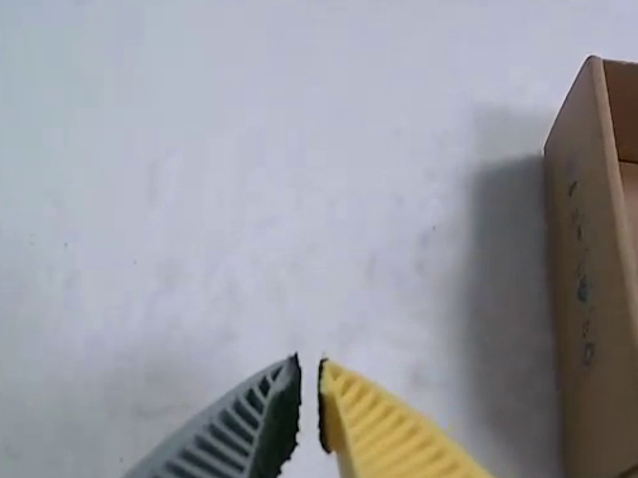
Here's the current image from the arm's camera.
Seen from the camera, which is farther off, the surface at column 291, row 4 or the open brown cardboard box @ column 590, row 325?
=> the surface at column 291, row 4
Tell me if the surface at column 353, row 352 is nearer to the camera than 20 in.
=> yes
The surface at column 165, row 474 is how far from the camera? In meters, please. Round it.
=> 0.08 m
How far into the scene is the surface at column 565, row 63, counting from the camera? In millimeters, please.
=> 297 mm
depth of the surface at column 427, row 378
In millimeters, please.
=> 196 mm
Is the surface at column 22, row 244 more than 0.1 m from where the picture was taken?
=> yes
